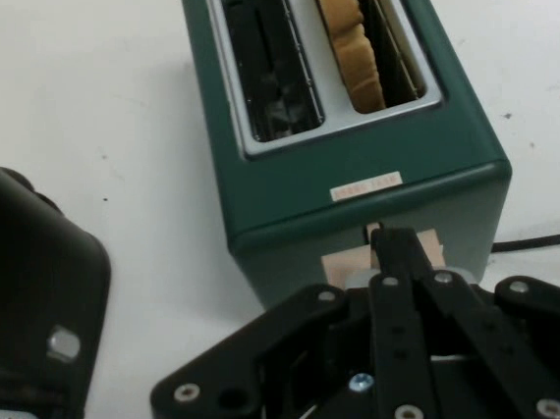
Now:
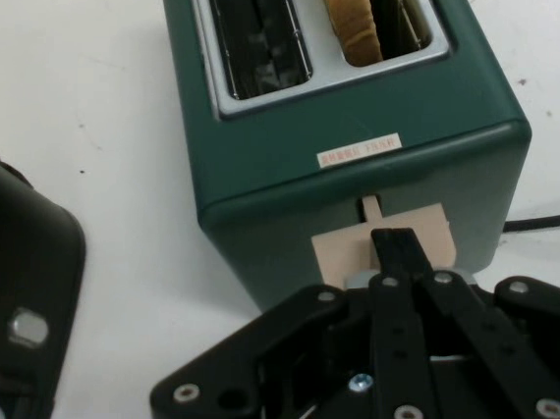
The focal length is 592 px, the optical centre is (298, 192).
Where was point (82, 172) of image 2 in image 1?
[105, 200]
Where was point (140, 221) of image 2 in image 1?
[160, 244]
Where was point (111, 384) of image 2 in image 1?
[136, 395]
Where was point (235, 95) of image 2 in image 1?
[257, 137]
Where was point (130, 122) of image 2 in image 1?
[149, 153]
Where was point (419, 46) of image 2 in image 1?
[415, 94]
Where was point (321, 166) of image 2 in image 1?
[334, 200]
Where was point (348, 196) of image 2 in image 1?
[355, 224]
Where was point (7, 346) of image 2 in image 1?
[45, 361]
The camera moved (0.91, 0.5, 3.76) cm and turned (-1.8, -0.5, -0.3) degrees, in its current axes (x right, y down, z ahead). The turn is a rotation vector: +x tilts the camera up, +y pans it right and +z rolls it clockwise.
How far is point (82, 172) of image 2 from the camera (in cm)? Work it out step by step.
Match in image 1: (105, 200)
Lens distortion: small
Corrected for the turn = (105, 200) rotated by (1.8, 0.5, 0.3) degrees = (111, 180)
Disparity in x = 111 - 82 = 29 px
Pixels from centre = 111 - 298 = -187 px
Depth = (focal length * move right - pixels from centre * move ahead) / disparity = (592 * 0.91 - (-187) * 3.76) / 29 = (538.72 - (-703.12)) / 29 = 1241.84 / 29 = 42.8 cm
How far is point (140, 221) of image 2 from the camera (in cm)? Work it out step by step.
Match in image 1: (160, 244)
Lens distortion: small
Corrected for the turn = (160, 244) rotated by (1.8, 0.5, 0.3) degrees = (166, 225)
Disparity in x = 166 - 140 = 26 px
Pixels from centre = 166 - 298 = -132 px
Depth = (focal length * move right - pixels from centre * move ahead) / disparity = (592 * 0.91 - (-132) * 3.76) / 26 = (538.72 - (-496.32)) / 26 = 1035.04 / 26 = 39.8 cm
